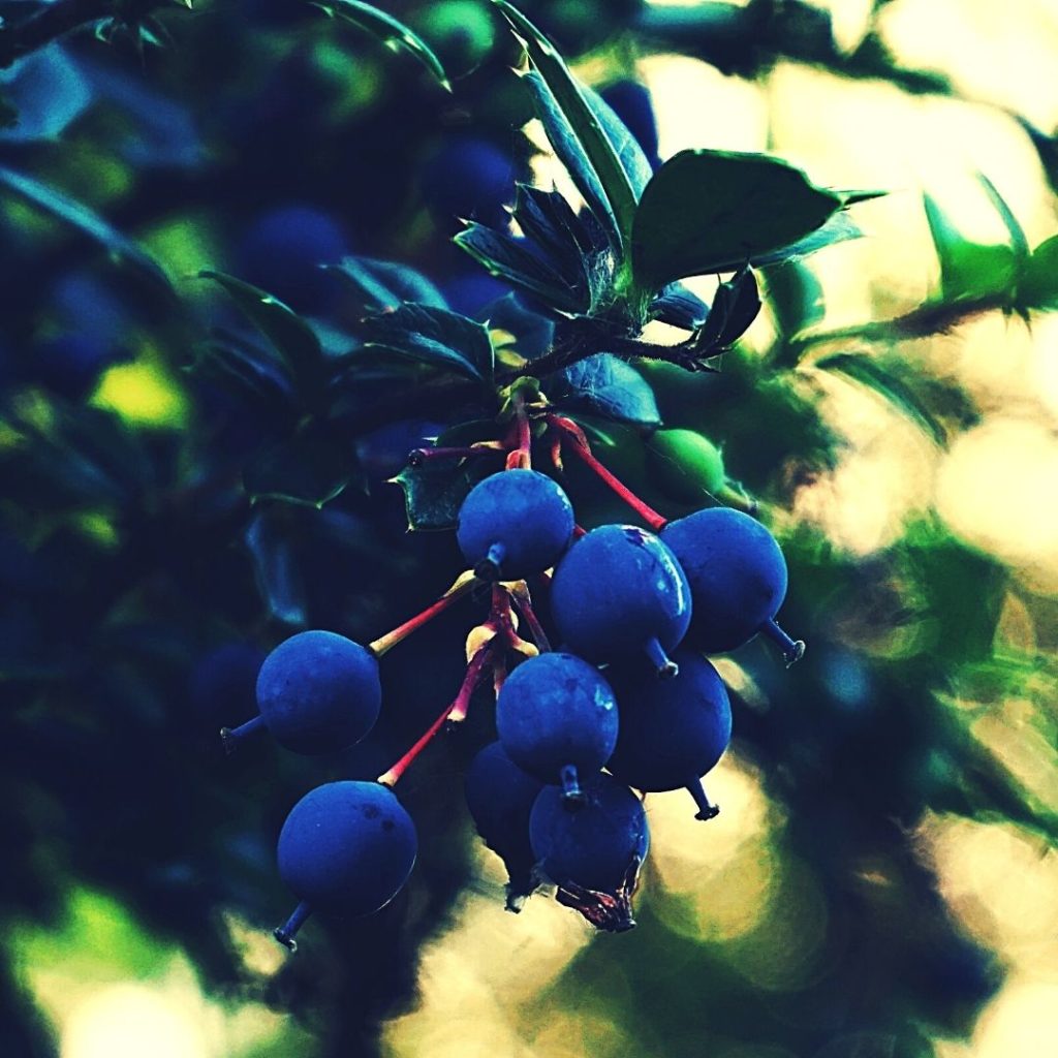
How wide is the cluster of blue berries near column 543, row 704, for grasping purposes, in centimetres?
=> ~3.5cm
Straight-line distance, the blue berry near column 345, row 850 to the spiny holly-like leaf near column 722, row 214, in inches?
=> ~1.8in
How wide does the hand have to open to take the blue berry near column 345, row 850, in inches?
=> ~0.3in
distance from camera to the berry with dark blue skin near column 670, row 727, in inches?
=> ~4.3in
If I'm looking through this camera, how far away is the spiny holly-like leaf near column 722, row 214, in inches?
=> ~4.0in
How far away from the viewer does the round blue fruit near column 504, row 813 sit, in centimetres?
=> ~11.7cm
